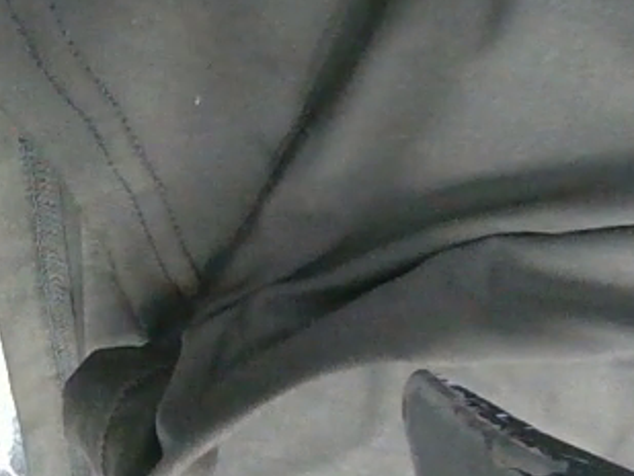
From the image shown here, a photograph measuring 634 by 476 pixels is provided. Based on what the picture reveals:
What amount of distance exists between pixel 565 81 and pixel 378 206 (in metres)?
0.046

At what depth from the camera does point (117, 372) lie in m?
0.182

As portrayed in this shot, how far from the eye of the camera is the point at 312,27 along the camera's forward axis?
0.156 m

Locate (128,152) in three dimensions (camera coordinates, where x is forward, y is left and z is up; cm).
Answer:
(16.9, 4.0, 1.8)

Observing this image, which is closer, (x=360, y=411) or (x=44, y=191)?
(x=44, y=191)

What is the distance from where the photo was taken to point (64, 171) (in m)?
0.171

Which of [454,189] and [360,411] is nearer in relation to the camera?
[454,189]

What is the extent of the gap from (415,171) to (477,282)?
3.0 cm

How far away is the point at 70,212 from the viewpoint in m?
0.178

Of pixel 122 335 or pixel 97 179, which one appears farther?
pixel 122 335

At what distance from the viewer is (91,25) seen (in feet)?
0.491

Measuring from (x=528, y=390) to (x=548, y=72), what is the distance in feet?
0.330

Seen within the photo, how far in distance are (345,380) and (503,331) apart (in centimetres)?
5.6

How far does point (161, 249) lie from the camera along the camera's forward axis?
187 millimetres

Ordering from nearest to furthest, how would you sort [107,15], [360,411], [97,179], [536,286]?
1. [107,15]
2. [97,179]
3. [536,286]
4. [360,411]

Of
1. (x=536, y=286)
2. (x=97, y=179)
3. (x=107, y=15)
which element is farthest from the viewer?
(x=536, y=286)

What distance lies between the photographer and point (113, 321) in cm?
20.1

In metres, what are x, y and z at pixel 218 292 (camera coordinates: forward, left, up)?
(0.195, 0.024, -0.013)

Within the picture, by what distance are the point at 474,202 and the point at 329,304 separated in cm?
4.0

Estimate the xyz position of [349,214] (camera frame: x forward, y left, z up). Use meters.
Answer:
(0.186, -0.007, 0.005)

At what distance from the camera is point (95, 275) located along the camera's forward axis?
0.192 metres

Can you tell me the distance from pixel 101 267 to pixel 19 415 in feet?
0.217

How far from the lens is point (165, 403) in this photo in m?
0.167
